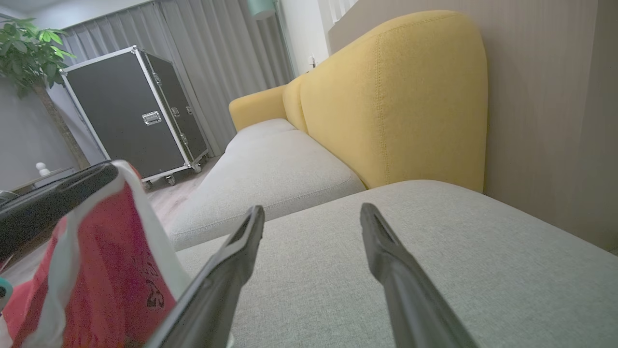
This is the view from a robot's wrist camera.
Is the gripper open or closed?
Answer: The gripper is open, with a gap between its two fingers.
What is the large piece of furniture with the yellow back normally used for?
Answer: Sitting or lounging on
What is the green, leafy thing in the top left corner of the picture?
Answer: A potted plant or small tree
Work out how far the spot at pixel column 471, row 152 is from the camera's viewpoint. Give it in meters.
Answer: 0.601 m
